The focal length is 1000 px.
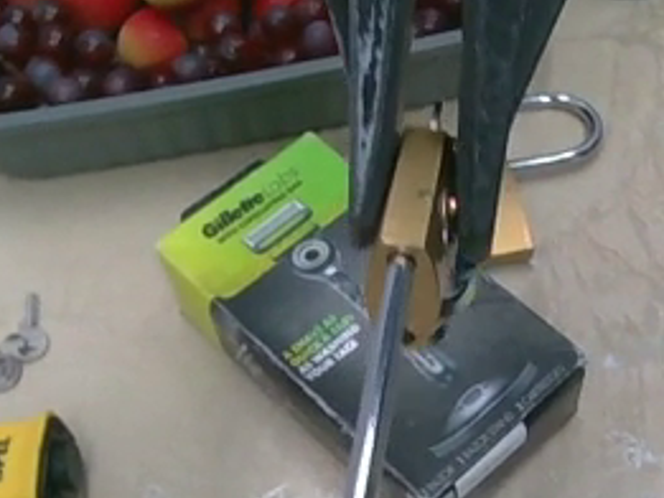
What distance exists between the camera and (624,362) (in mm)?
467

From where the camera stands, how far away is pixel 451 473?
0.387m

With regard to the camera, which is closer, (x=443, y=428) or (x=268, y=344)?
(x=443, y=428)

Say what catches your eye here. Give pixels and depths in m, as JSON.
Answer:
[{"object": "yellow padlock", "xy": [3, 471], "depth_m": 0.438}]

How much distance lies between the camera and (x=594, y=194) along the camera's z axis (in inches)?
20.80

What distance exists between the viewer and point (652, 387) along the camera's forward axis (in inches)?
18.02

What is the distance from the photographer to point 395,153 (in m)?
0.170

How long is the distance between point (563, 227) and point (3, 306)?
29.1cm

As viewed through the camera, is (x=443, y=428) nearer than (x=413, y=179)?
No

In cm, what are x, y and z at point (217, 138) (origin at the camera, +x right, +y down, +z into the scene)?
(-6.0, -5.8, 55.8)

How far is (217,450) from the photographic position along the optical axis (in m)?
0.463

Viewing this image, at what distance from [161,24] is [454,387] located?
28.4 cm

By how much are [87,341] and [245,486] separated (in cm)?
11.6

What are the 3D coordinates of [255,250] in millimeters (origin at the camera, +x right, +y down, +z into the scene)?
(-34, 2, 464)

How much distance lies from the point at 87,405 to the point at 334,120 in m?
0.203

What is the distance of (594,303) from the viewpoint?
1.603 feet

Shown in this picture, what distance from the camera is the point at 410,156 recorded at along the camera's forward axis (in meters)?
0.168

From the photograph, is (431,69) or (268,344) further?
(431,69)
